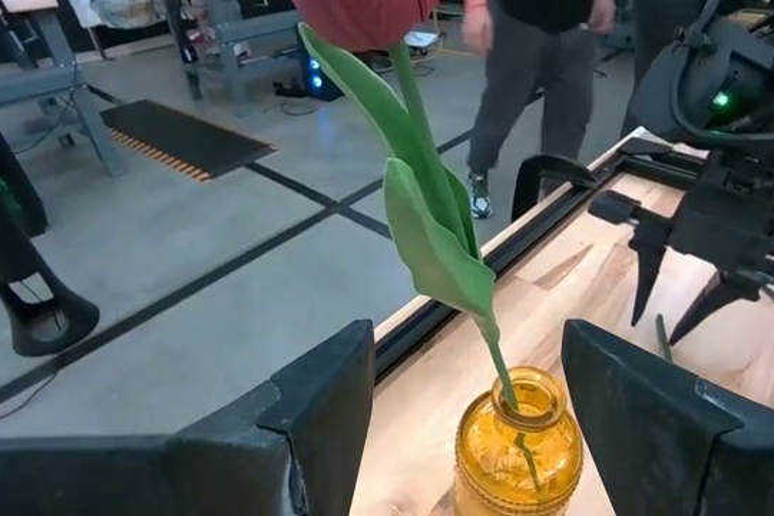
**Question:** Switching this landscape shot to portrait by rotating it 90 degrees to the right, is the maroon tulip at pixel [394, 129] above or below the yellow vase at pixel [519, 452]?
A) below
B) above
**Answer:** B

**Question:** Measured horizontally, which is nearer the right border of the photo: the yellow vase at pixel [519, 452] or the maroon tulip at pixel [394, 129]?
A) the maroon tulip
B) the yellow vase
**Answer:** B

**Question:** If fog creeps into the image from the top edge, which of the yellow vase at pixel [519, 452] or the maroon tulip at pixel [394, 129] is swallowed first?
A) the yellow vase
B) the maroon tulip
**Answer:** B

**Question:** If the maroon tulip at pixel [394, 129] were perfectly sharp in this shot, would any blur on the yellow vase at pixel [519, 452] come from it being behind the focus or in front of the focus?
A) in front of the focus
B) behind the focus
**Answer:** B

